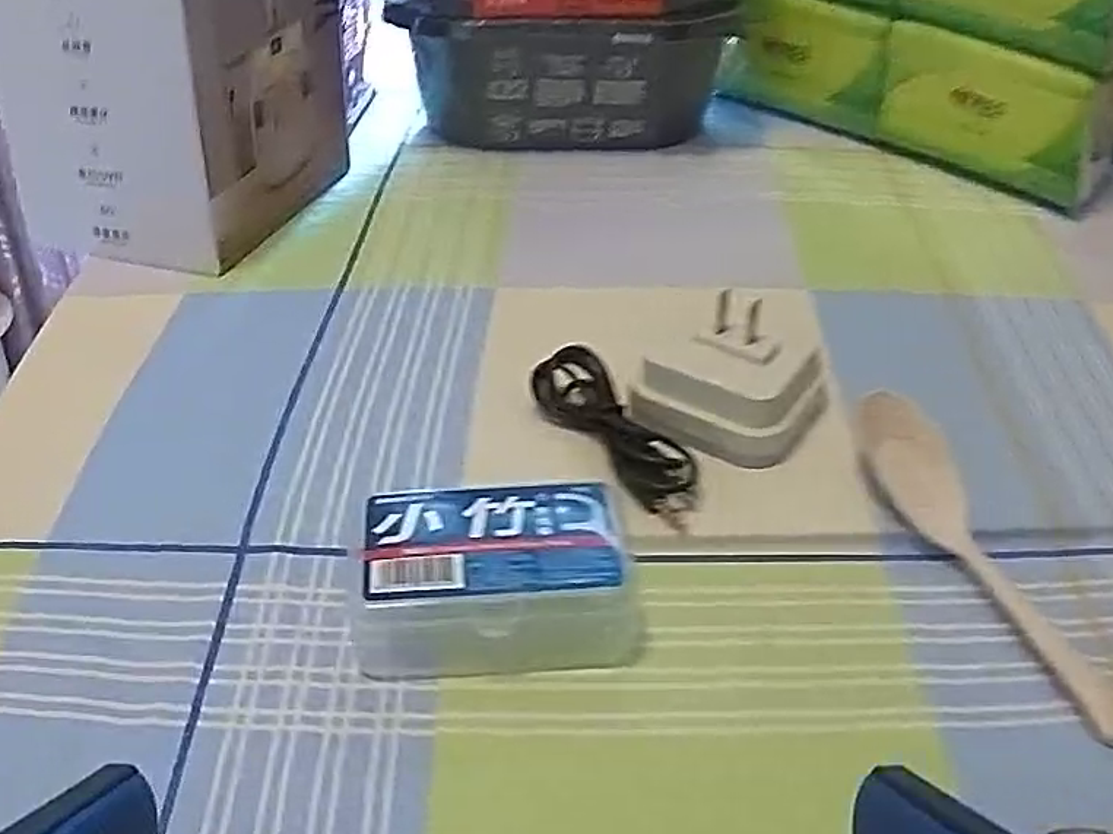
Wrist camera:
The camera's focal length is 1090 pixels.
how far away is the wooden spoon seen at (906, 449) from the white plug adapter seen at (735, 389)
6.6 centimeters

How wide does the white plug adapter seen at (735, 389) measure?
6.2 centimeters

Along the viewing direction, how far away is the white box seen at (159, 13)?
42.2 centimeters

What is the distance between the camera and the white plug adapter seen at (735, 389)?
38.0 centimeters

